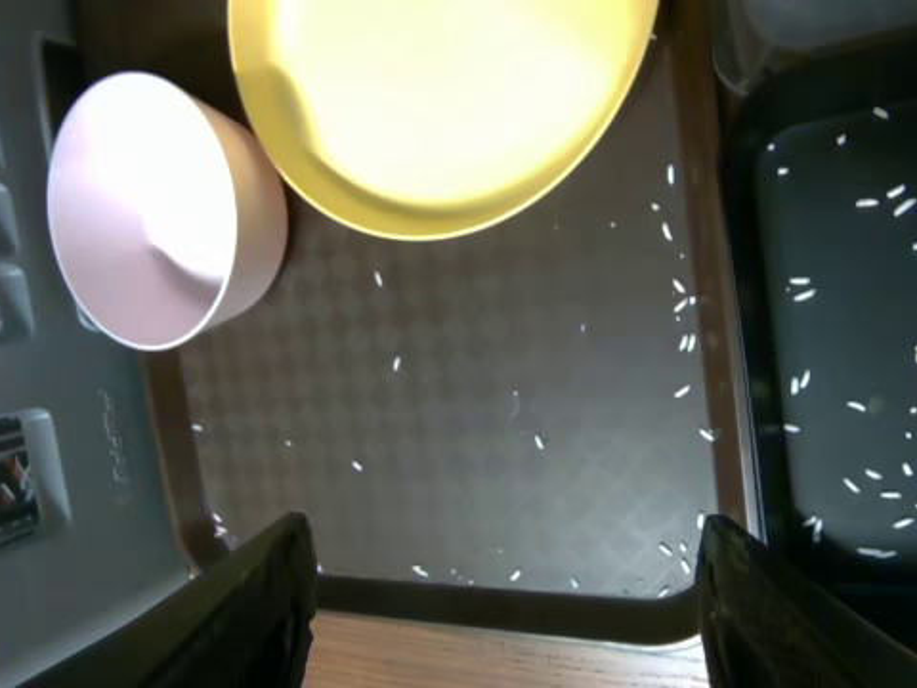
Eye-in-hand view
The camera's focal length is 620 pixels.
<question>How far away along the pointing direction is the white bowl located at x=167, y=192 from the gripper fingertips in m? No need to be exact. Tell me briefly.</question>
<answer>Roughly 0.25 m ahead of the tips.</answer>
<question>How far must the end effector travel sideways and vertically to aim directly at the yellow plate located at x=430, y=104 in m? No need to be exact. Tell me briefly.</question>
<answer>Shift 0.03 m left and 0.05 m up.</answer>
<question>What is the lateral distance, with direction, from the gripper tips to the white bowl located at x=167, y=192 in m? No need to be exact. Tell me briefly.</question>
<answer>That's 0.17 m left.</answer>
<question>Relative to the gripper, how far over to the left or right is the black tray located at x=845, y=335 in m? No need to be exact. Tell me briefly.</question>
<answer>0.12 m right, approximately.</answer>
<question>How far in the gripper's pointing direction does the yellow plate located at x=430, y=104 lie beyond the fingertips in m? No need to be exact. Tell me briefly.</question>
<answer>Around 0.20 m forward.</answer>
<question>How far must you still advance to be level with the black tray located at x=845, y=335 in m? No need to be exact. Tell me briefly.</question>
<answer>Close to 0.12 m.</answer>
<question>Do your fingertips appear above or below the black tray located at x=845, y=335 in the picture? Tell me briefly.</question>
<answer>The fingertips appear below the black tray located at x=845, y=335 in the picture.</answer>
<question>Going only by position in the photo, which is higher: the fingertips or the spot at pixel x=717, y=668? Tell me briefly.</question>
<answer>The fingertips are higher in the photo.</answer>
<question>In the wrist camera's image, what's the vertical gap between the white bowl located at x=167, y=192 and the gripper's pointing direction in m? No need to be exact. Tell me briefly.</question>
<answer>Shift 0.01 m up to line up.</answer>
